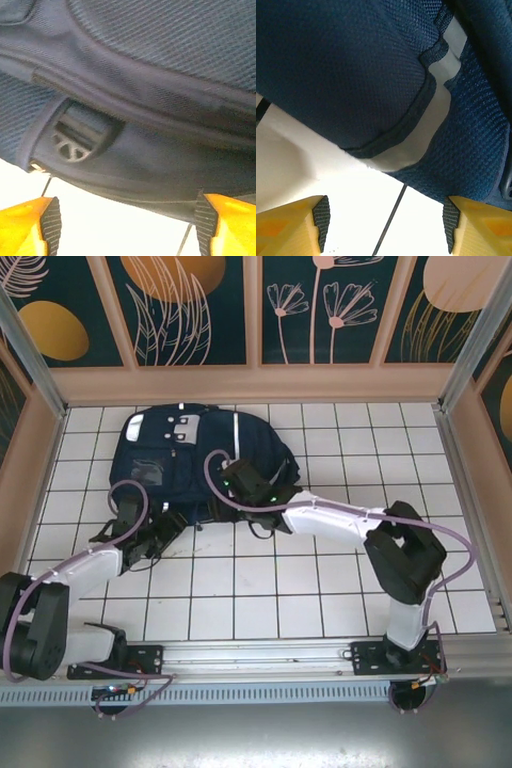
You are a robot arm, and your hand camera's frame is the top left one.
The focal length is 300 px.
The lateral shift required before the jaws line up with the small buckle at (73, 141) is 0.027 m left.
The forward offset of the small buckle at (73, 141) from the gripper's fingertips along the gripper's axis is 0.060 m.
